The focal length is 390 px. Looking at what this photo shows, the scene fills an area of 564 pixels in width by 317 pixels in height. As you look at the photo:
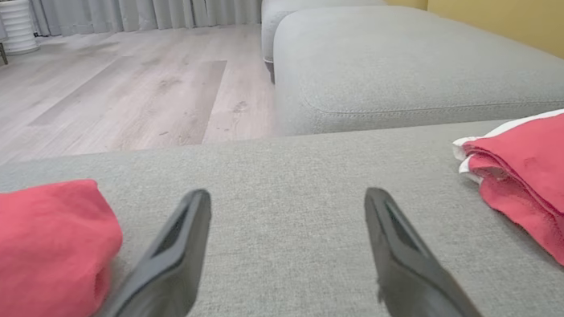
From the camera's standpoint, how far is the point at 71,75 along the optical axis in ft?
7.241

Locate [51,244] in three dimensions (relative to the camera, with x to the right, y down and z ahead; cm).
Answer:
(-10.9, 4.1, 18.4)

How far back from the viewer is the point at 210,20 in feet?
11.588

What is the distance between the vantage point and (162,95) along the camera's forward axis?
1782mm

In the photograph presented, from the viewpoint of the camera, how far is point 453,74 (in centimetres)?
65.0

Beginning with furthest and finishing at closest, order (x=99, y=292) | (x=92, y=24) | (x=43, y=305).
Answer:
(x=92, y=24) → (x=99, y=292) → (x=43, y=305)

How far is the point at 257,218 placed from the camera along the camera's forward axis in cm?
27.3

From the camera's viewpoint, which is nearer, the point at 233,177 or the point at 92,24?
the point at 233,177

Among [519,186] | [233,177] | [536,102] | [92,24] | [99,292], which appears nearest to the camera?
[99,292]

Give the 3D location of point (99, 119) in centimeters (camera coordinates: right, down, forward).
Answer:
(-72.0, -15.2, 155.5)

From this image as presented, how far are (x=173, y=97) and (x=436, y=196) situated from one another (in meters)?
1.615

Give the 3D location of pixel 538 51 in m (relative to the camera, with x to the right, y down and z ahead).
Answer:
(0.543, -0.227, 0.821)

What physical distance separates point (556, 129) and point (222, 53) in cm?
241.0

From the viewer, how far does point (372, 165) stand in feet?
1.095

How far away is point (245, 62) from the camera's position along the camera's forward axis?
225.6 centimetres

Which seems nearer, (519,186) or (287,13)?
(519,186)

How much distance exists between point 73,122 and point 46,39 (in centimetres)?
231.8

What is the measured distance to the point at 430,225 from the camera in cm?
25.2

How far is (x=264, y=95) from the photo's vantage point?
5.615ft

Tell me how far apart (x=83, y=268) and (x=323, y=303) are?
120 mm

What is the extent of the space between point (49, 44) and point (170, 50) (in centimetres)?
122.3

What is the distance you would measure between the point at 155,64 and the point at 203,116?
1003mm
